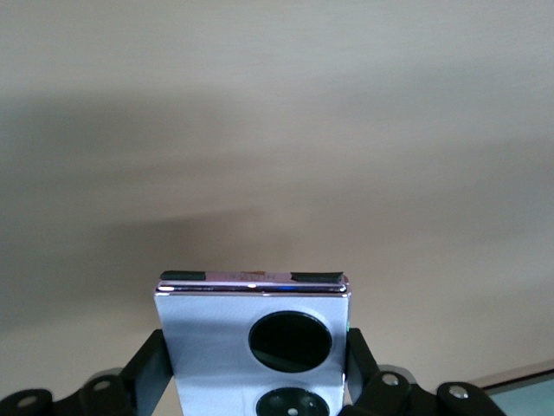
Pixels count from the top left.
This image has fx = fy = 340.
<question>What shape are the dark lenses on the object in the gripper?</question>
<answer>Round</answer>
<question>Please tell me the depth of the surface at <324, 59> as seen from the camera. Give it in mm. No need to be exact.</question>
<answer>218 mm.</answer>
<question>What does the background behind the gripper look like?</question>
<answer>It is a plain, pale surface with soft, blurry shadows across it.</answer>
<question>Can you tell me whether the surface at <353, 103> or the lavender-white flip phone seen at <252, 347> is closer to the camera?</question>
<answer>The lavender-white flip phone seen at <252, 347>.</answer>
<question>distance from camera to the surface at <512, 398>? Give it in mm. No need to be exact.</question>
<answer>381 mm.</answer>
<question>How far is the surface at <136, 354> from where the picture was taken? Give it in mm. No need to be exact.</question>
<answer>128 mm.</answer>
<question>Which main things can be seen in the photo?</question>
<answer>A phone and black gripper fingers</answer>
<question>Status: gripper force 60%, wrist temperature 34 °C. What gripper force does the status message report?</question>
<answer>The reported gripper force is 60%.</answer>
